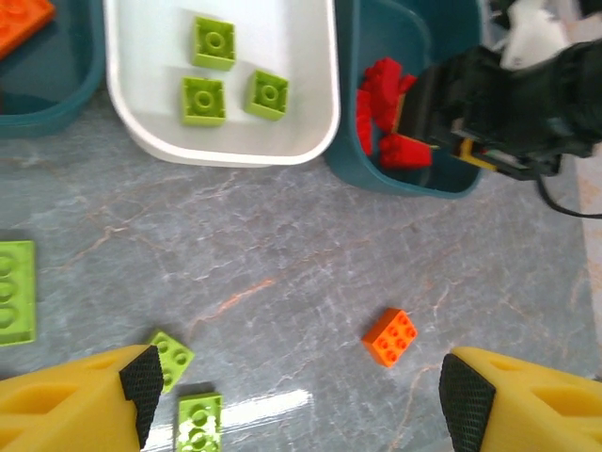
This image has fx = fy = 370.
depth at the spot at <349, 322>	0.355 m
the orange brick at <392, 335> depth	0.351 m
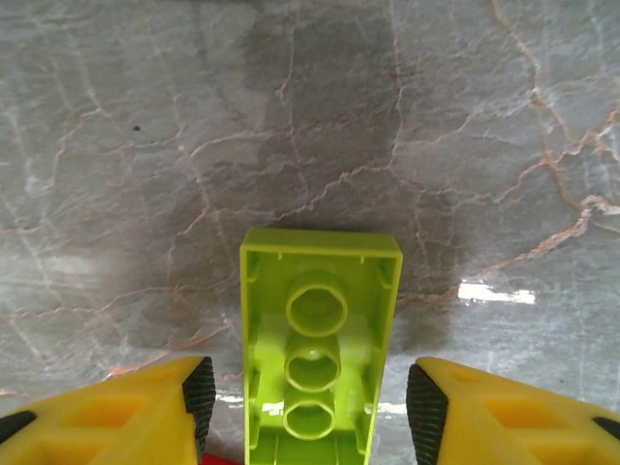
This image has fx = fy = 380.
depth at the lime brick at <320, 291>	0.084 m
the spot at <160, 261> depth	0.091 m
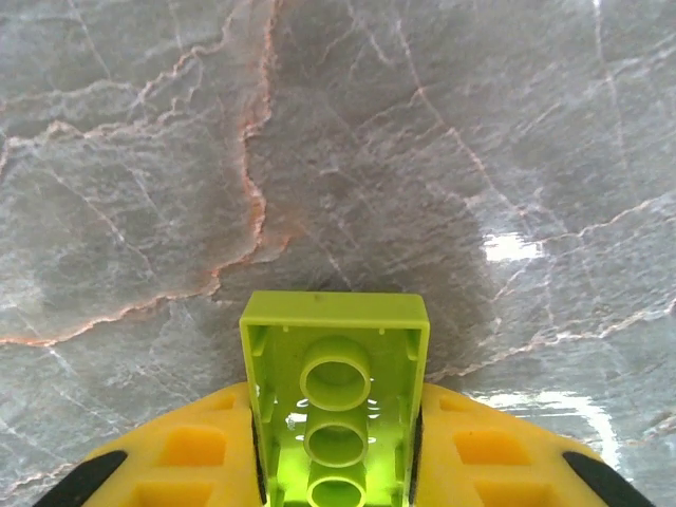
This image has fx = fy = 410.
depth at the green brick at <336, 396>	0.080 m
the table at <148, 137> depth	0.071 m
